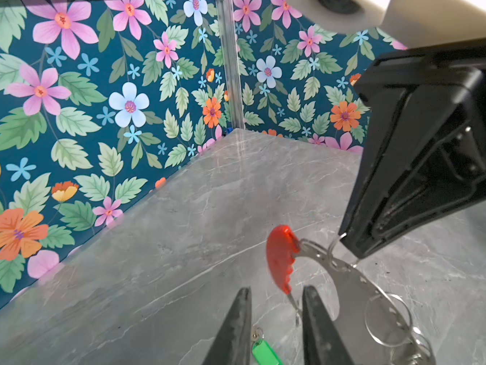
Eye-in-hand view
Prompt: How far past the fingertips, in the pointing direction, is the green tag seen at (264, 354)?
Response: 11.0 centimeters

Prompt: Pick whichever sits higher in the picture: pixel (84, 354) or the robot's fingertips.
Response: the robot's fingertips

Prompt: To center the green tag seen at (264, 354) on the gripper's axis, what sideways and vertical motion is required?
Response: 1.4 centimeters to the left, 25.1 centimeters down

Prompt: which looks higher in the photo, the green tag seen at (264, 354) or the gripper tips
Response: the gripper tips

